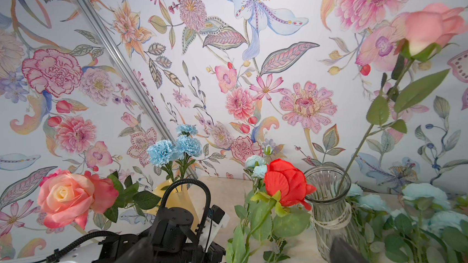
(1) Would the left-right distance between the vase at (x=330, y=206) and the blue carnation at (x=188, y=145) start shrinking if the vase rolled toward the right of the picture?
Solution: no
(2) Is it accurate to tell a viewer of this photo that the vase sits on the right side of the blue carnation?
Solution: yes
(3) With a dark bar growing down from the image's top, would the blue carnation stay uncovered longer than the vase?
Solution: no
(4) Scanning the photo from top to bottom, which of the blue carnation or the vase would you reach first?
Solution: the blue carnation
